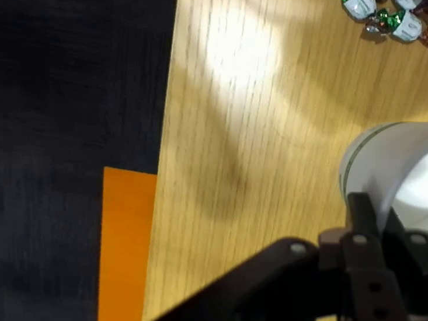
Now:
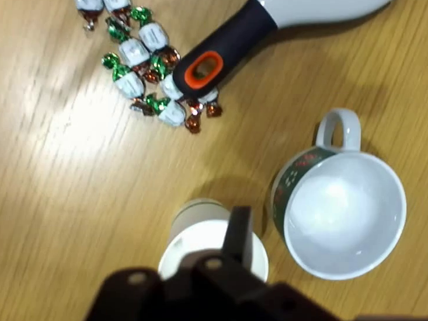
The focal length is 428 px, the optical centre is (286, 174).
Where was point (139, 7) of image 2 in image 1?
out of view
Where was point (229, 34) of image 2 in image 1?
out of view
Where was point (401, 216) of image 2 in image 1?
out of view
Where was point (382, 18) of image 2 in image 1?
out of view
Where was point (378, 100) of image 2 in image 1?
out of view
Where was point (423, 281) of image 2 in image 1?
out of view
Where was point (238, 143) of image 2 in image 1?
out of view
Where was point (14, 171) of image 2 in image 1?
[257, 116]
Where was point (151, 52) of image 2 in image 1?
out of view
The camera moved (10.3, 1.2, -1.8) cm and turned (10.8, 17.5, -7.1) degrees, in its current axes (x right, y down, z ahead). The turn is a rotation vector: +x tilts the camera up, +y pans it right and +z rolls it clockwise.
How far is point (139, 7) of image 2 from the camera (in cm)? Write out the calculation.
Match in image 1: out of view, so can't triangulate
Depth ≈ 37.5 cm
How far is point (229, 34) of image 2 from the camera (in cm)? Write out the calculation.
Match in image 1: out of view, so can't triangulate
Depth ≈ 37.1 cm
